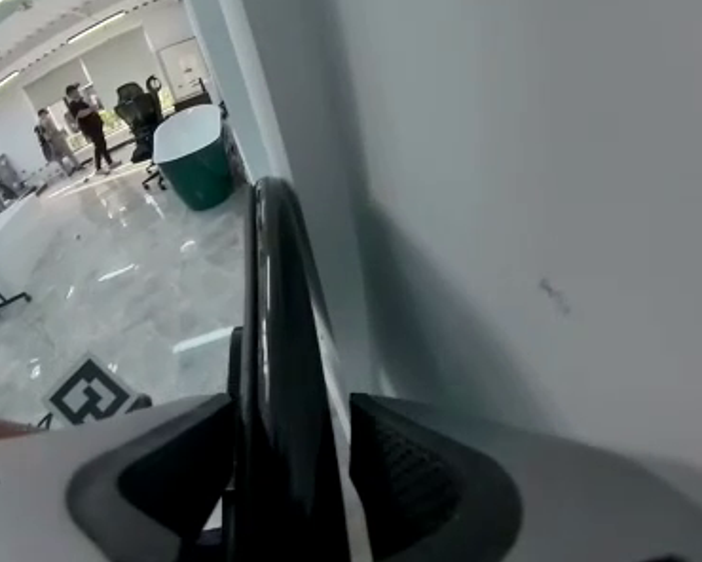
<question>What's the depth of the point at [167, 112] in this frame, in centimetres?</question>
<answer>270.9 centimetres</answer>
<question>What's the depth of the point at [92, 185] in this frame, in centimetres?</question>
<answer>341.6 centimetres</answer>
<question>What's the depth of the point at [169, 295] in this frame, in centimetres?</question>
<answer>147.9 centimetres</answer>
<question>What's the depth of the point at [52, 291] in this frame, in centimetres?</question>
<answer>161.7 centimetres</answer>
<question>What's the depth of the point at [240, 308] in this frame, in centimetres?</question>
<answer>137.2 centimetres</answer>
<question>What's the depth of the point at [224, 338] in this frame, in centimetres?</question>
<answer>124.7 centimetres</answer>
